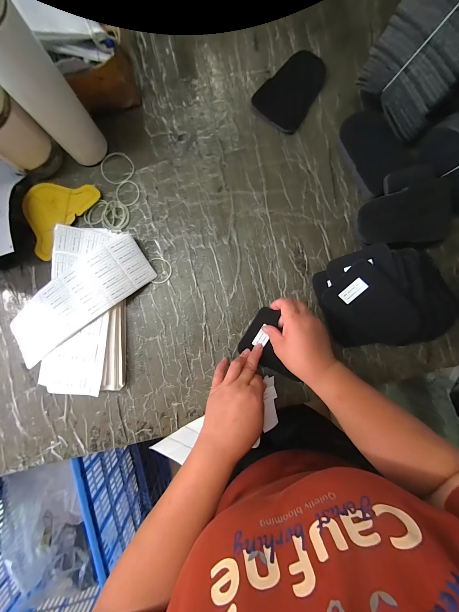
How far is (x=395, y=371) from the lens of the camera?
0.418 meters

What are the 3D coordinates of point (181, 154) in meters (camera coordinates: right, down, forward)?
(-0.083, -0.264, 0.421)

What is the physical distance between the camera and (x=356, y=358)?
418 millimetres

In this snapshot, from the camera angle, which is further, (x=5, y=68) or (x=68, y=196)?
(x=68, y=196)

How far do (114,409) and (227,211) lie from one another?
0.394 m

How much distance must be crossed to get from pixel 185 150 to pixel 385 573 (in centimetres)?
55.5

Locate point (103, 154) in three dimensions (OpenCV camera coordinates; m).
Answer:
(-0.214, -0.256, 0.410)

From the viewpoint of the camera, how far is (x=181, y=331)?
1.375 feet

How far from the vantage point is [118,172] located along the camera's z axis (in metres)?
0.417

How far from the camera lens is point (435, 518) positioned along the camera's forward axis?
202 mm

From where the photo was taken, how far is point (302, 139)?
42.4 cm

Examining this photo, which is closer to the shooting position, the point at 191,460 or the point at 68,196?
the point at 191,460

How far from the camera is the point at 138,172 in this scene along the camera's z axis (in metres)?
0.418

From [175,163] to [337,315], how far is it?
38.1 cm

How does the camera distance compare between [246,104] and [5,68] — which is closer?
[5,68]

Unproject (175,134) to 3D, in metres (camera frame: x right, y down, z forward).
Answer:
(-0.094, -0.298, 0.420)

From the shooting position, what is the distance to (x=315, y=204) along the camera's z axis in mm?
424

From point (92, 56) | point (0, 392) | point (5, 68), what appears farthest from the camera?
point (0, 392)

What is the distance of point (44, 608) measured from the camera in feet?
2.461

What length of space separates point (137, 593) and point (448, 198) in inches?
25.17

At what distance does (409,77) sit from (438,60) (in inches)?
1.26

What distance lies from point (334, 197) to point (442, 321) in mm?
272

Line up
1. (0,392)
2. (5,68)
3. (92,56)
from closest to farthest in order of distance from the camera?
1. (5,68)
2. (92,56)
3. (0,392)
